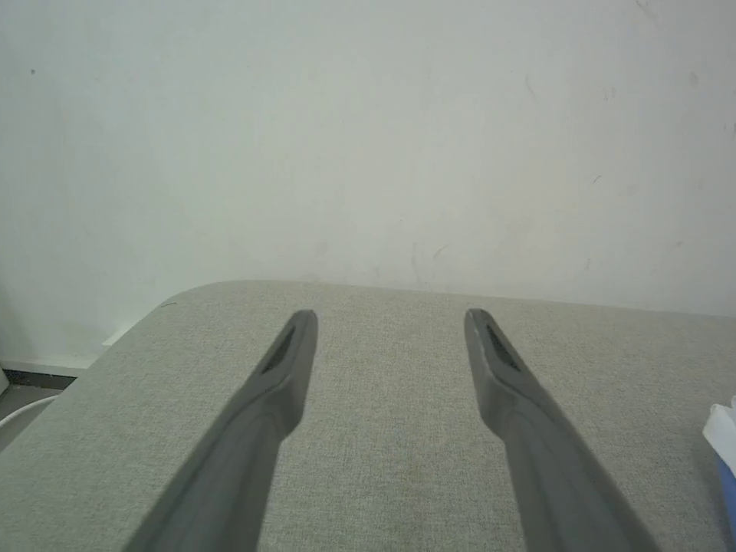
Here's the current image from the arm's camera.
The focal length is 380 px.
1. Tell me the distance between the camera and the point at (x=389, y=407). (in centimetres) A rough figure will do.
The point at (x=389, y=407) appears at a camera distance of 27 cm.
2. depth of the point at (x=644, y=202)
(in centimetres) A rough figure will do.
The point at (x=644, y=202) is at a depth of 48 cm.
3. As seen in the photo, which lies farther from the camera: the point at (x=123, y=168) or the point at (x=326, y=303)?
In this photo, of the point at (x=123, y=168) and the point at (x=326, y=303), the more distant one is the point at (x=123, y=168).
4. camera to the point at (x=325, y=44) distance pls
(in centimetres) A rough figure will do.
The distance between the camera and the point at (x=325, y=44) comes out to 44 cm.
